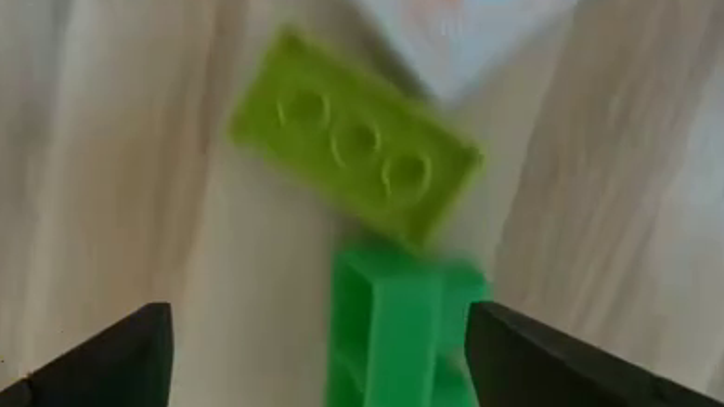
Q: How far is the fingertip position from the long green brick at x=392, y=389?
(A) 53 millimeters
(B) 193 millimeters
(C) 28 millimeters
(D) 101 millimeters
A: (A) 53 millimeters
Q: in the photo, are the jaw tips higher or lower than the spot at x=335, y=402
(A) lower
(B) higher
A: (B) higher
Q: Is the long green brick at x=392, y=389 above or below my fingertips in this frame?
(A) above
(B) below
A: (B) below
